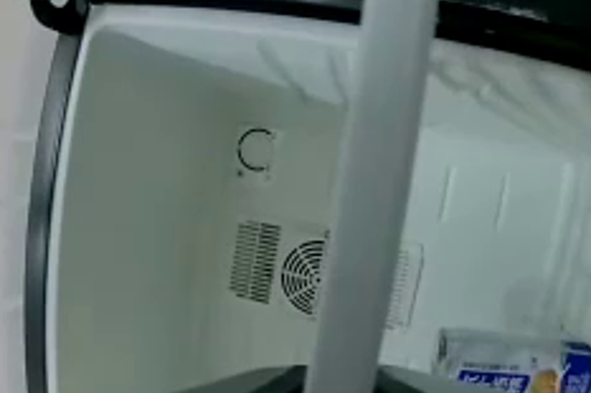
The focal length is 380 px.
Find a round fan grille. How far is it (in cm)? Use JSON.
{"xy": [300, 270], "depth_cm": 40.1}
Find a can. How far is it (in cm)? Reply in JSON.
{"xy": [544, 368], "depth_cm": 26.2}
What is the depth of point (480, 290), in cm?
38.5
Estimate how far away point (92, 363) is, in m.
0.251
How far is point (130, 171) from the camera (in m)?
0.273
